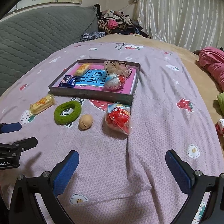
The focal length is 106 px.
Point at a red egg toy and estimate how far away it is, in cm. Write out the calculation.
Pixel: (118, 118)
Edge pixels: (115, 130), (122, 104)
Size in pixels = √((122 - 115)² + (130 - 104)²) = 27 px
True size ≈ 5.3 cm
Distance = focal length × true size / size in pixels = 106 × 5.3 / 27 = 20.8 cm
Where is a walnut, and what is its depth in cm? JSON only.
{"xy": [85, 121], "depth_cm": 21.3}
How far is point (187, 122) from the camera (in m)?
0.243
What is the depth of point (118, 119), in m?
0.193
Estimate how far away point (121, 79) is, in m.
0.294
